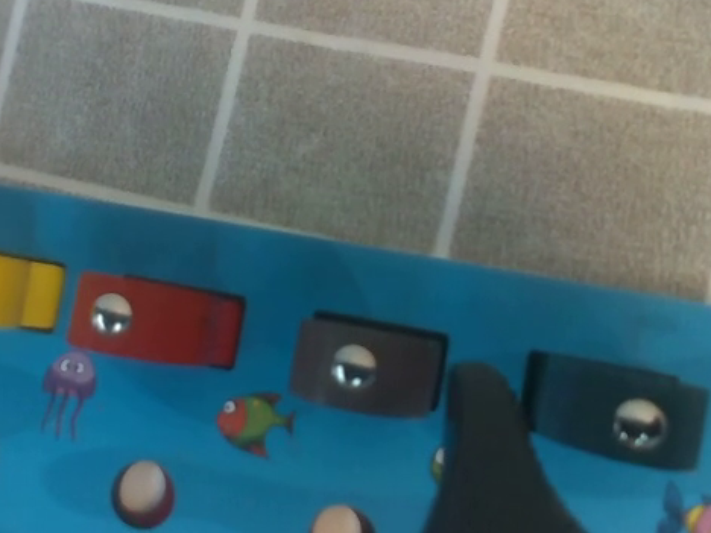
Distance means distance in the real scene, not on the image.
(1) Give me the direct distance from the spot at (x=40, y=530) to the spot at (x=231, y=41).
Solution: 4.1 inches.
(2) Work out how far the spot at (x=550, y=211) is from the camera's viewpoint.
Solution: 6.9 inches.
(3) What is the depth value of the spot at (x=40, y=530)?
Solution: 6.9 inches.
(4) what is distance of the spot at (x=678, y=257) to the camera
Solution: 6.7 inches.
(5) Distance of the spot at (x=231, y=41) from the lens?
Solution: 7.3 inches.
(6) How far away does the spot at (x=44, y=61) sit from the point where this was shot?
Solution: 7.5 inches.
(7) Give me the range from the camera to the spot at (x=704, y=155).
Solution: 6.7 inches.
(8) Need depth of the spot at (x=9, y=249) from the camera.
Solution: 7.0 inches.
